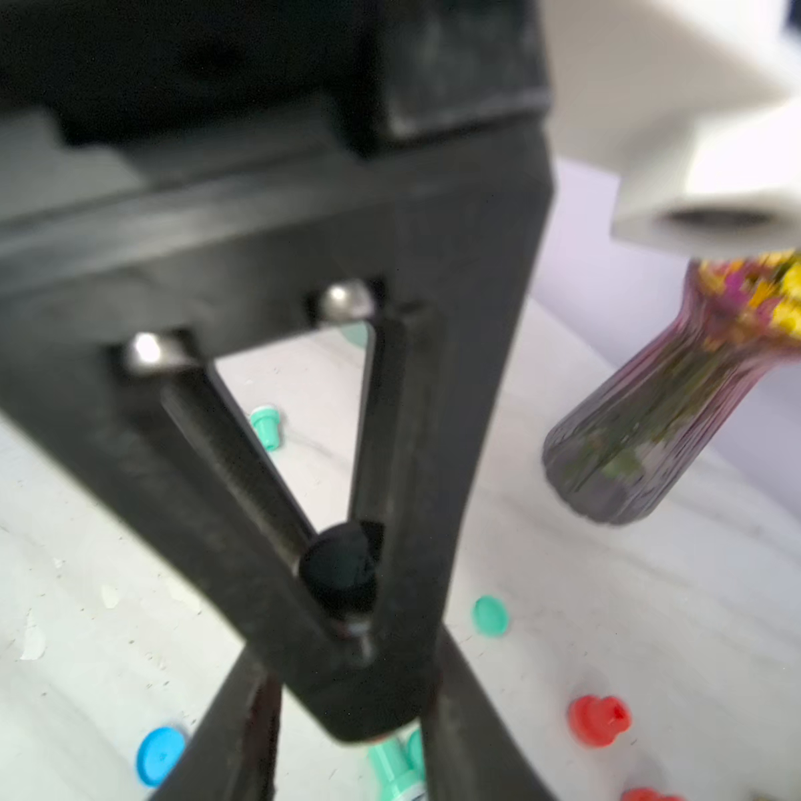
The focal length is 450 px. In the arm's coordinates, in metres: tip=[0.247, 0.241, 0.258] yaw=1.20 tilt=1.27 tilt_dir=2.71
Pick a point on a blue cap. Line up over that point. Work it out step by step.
Blue cap: at (163, 743)
Where the gripper would land: (347, 646)
Gap right in the image ≈ -0.067 m
Gap up in the image ≈ 0.020 m, ignoring height (the point only appears below the landing spot because of the viewpoint)
Image right, in the arm's axes = (cos(yaw), sin(yaw)) = (cos(1.20), sin(1.20)) = (0.362, 0.932)
Image up, in the arm's axes = (-sin(yaw), cos(yaw)) = (-0.932, 0.362)
Move = gap right × image right + gap up × image up = -0.067 × (0.362, 0.932) + 0.020 × (-0.932, 0.362) = (-0.043, -0.055) m
Target = tip + move = (0.247, 0.241) + (-0.043, -0.055) = (0.204, 0.186) m
Distance to move = √((-0.043)² + (-0.055)²) = 0.070 m
Lined up before moving (within 0.02 m)? 0.070 ≥ 0.02, so no
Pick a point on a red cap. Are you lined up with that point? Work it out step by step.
Red cap: at (599, 719)
Where the gripper would land: (347, 646)
Gap right in the image ≈ 0.201 m
Gap up in the image ≈ 0.036 m, ignoring height (the point only appears below the landing spot because of the viewpoint)
Image right, in the arm's axes = (cos(yaw), sin(yaw)) = (cos(1.20), sin(1.20)) = (0.362, 0.932)
Image up, in the arm's axes = (-sin(yaw), cos(yaw)) = (-0.932, 0.362)
Move = gap right × image right + gap up × image up = 0.201 × (0.362, 0.932) + 0.036 × (-0.932, 0.362) = (0.039, 0.200) m
Target = tip + move = (0.247, 0.241) + (0.039, 0.200) = (0.286, 0.441) m
Distance to move = √(0.039² + 0.200²) = 0.204 m
Lined up (within 0.02 m)? 0.204 ≥ 0.02, so no
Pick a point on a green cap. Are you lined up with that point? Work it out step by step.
Green cap: at (390, 771)
Where the gripper would land: (347, 646)
Gap right in the image ≈ 0.064 m
Gap up in the image ≈ 0.009 m, ignoring height (the point only appears below the landing spot because of the viewpoint)
Image right, in the arm's axes = (cos(yaw), sin(yaw)) = (cos(1.20), sin(1.20)) = (0.362, 0.932)
Image up, in the arm's axes = (-sin(yaw), cos(yaw)) = (-0.932, 0.362)
Move = gap right × image right + gap up × image up = 0.064 × (0.362, 0.932) + 0.009 × (-0.932, 0.362) = (0.015, 0.063) m
Target = tip + move = (0.247, 0.241) + (0.015, 0.063) = (0.262, 0.304) m
Distance to move = √(0.015² + 0.063²) = 0.065 m
Lined up (within 0.02 m)? 0.065 ≥ 0.02, so no
